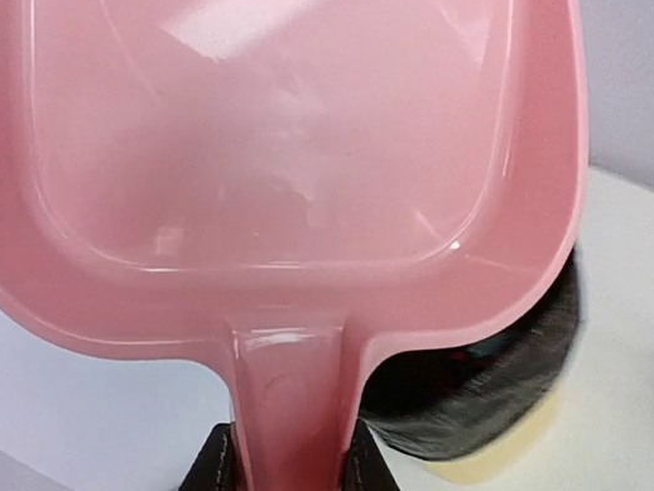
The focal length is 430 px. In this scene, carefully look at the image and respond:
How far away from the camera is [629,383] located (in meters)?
0.46

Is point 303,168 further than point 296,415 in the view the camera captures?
Yes

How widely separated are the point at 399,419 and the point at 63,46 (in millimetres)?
285

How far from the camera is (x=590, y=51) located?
0.58 m

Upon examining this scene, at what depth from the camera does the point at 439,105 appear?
9.2cm

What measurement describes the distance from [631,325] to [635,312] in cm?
2.2

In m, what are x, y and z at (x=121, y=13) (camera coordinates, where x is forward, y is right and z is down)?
(0.077, -0.044, -0.051)

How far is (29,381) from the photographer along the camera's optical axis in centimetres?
48.7

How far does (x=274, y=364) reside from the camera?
0.226 feet

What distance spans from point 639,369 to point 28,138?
0.65 meters

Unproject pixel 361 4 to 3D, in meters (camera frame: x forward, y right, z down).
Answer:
(0.084, 0.009, -0.053)

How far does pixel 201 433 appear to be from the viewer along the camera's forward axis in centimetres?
67.0

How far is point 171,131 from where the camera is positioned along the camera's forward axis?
3.33 inches

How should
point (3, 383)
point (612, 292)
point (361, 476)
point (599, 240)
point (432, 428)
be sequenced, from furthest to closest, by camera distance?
1. point (599, 240)
2. point (612, 292)
3. point (3, 383)
4. point (432, 428)
5. point (361, 476)

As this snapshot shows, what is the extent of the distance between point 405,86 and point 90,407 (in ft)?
2.15

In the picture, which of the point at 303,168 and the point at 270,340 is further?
the point at 303,168

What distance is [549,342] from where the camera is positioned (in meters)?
0.28

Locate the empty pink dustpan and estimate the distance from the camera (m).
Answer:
[275, 115], 0.087 m
